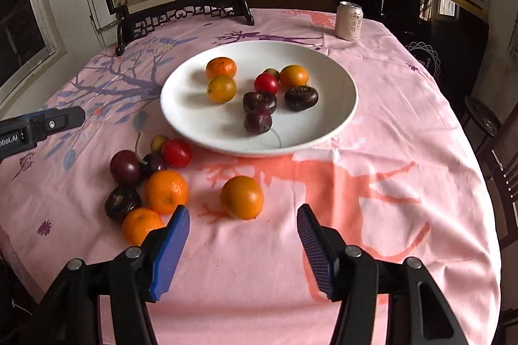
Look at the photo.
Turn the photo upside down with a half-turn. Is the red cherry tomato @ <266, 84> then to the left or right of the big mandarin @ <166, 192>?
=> left
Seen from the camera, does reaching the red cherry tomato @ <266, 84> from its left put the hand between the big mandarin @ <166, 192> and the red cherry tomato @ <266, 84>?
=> yes
